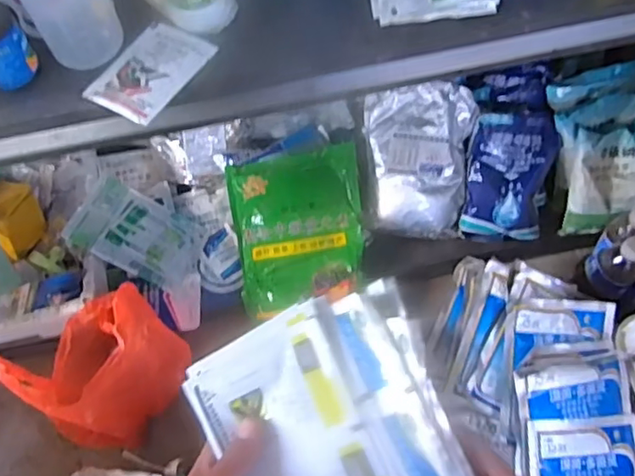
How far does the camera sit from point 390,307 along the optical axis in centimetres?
45.5

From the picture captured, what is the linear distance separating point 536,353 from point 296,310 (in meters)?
0.45

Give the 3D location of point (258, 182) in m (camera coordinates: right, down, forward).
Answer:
(-0.100, -0.092, 0.996)

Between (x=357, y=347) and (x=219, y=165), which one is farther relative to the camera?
(x=219, y=165)

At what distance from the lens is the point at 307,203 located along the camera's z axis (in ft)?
3.22

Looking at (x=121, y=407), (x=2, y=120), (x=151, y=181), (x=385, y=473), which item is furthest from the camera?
(x=151, y=181)

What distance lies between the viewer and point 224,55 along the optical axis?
0.55 meters

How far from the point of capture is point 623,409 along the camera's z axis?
2.579 feet

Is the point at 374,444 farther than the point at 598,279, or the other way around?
the point at 598,279

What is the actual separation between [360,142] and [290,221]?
0.622 feet

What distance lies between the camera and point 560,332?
0.80 meters

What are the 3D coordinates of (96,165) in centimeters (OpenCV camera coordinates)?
(-41.8, -13.6, 110.7)

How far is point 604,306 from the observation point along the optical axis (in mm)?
814

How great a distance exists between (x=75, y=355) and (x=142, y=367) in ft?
0.43

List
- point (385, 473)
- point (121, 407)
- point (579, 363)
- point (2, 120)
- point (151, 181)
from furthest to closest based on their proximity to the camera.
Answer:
point (151, 181)
point (121, 407)
point (579, 363)
point (2, 120)
point (385, 473)

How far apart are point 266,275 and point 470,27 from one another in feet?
1.79

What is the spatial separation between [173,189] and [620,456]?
0.81 meters

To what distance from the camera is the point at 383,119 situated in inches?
38.88

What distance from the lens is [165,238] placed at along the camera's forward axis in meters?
1.01

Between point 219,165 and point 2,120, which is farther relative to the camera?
point 219,165

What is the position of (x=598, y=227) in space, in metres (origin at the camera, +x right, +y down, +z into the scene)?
(0.458, -0.016, 0.988)

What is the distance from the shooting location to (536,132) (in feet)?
3.22

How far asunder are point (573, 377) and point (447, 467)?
1.435 ft
